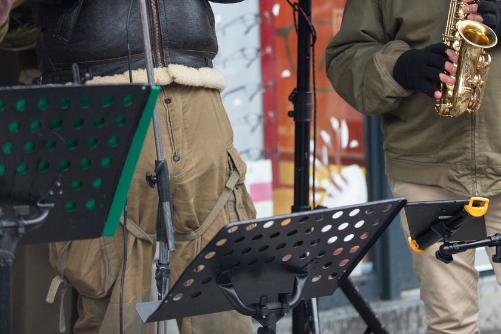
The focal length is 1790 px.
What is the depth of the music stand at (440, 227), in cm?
499.2
